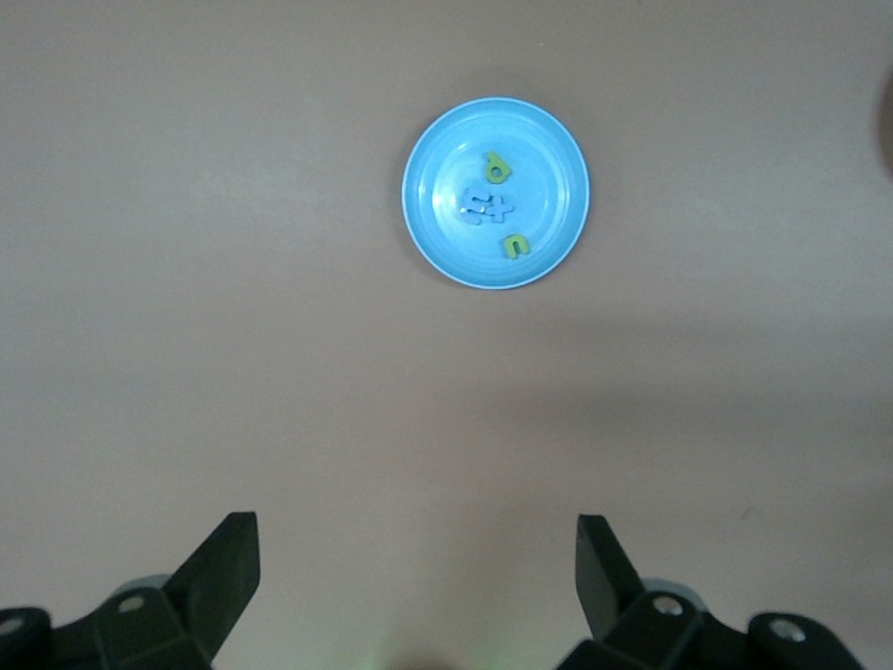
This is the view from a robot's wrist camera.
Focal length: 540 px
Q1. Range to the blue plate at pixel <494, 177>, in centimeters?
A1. 58.9 cm

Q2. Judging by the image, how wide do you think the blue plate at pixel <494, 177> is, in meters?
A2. 0.200 m

